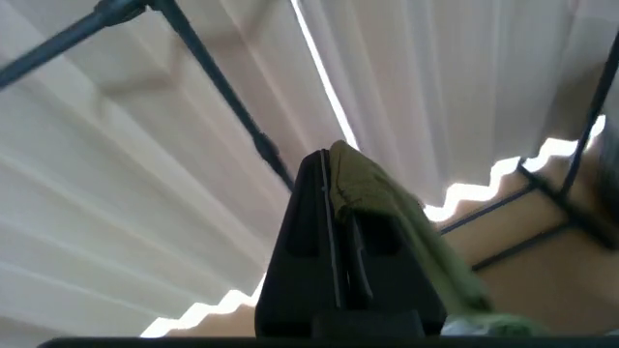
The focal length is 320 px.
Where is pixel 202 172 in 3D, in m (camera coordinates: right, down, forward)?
(-0.251, -0.001, 0.775)

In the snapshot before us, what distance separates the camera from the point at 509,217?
1104 mm

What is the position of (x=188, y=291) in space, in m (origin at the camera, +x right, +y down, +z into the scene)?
(-0.446, 0.451, 1.203)

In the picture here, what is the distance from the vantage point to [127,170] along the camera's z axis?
759 mm

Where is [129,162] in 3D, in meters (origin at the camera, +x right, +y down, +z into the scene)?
(-0.415, -0.024, 0.747)

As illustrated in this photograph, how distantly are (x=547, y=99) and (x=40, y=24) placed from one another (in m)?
1.23

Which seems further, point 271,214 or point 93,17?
point 271,214

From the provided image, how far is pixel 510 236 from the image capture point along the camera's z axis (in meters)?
1.07

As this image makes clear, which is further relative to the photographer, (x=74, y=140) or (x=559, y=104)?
(x=559, y=104)

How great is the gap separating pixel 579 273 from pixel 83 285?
4.982 ft

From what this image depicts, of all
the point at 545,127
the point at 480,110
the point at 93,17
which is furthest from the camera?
the point at 545,127

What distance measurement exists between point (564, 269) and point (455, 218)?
1.122 feet

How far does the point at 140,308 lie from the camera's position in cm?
120.4

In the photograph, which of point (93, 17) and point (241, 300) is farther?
point (241, 300)

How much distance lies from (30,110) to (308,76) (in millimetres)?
531

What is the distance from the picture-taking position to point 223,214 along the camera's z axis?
905mm

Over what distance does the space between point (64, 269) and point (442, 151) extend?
3.870 feet

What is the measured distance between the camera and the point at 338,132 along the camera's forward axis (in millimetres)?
788

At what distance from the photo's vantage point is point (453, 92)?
0.85 meters

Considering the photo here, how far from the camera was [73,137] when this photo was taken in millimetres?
655

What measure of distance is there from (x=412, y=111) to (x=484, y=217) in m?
0.57

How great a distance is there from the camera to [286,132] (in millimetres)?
817

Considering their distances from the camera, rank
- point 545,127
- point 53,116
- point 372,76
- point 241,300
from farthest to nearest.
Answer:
1. point 241,300
2. point 545,127
3. point 372,76
4. point 53,116
